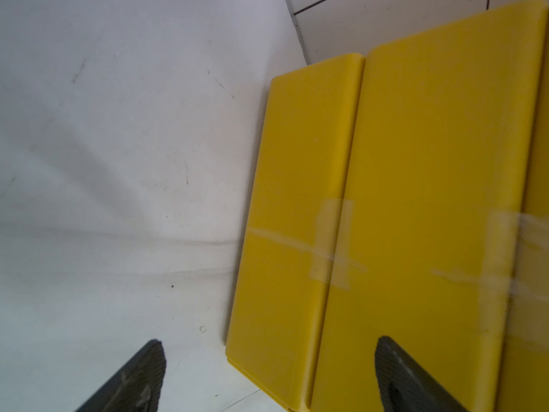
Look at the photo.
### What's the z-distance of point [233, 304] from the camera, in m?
About 0.179 metres.

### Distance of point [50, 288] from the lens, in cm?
About 10.1 centimetres.

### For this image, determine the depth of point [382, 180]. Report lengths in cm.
About 13.1 centimetres.

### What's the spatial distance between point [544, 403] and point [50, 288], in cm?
About 19.8 centimetres.

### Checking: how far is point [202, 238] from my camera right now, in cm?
About 16.2 centimetres.

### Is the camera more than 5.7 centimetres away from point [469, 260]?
Yep.

